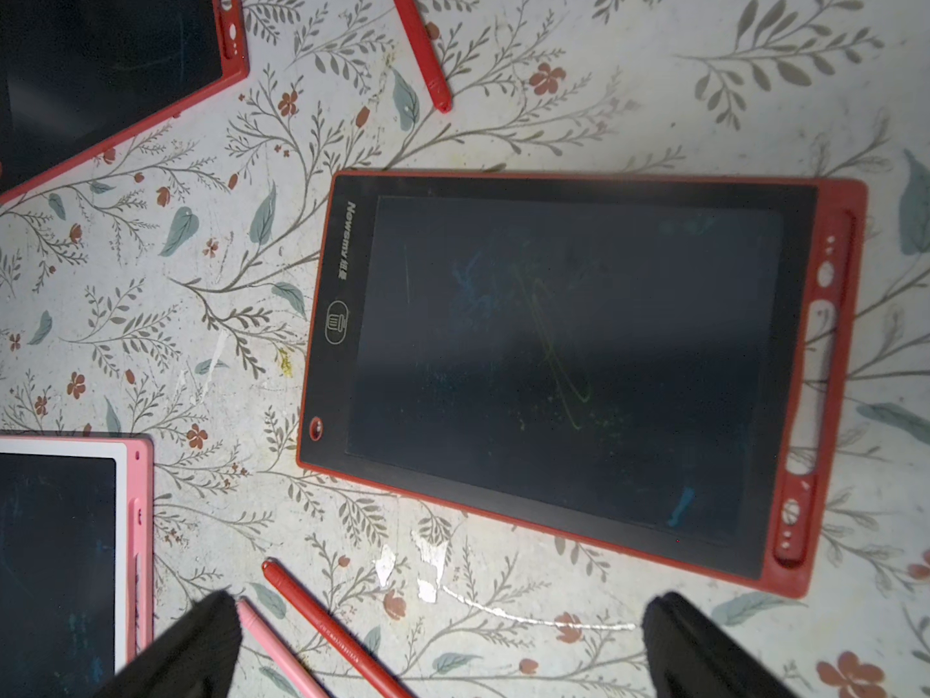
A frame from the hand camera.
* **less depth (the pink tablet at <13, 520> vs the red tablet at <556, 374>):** red tablet
